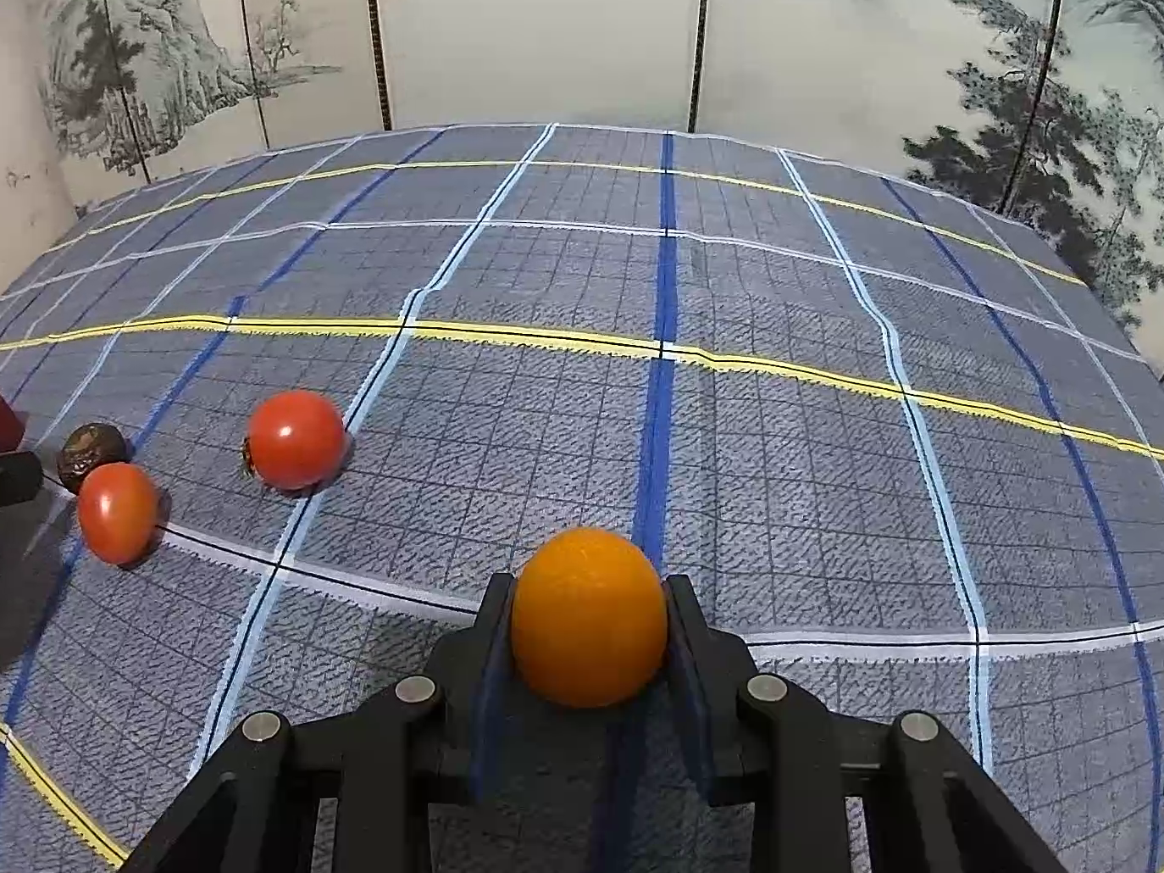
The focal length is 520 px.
### I need the width of the orange at pixel (589, 606).
A: 57 mm
B: 31 mm
B

### For this image, determine the depth of the orange at pixel (589, 606).
A: 95 mm
B: 138 mm
A

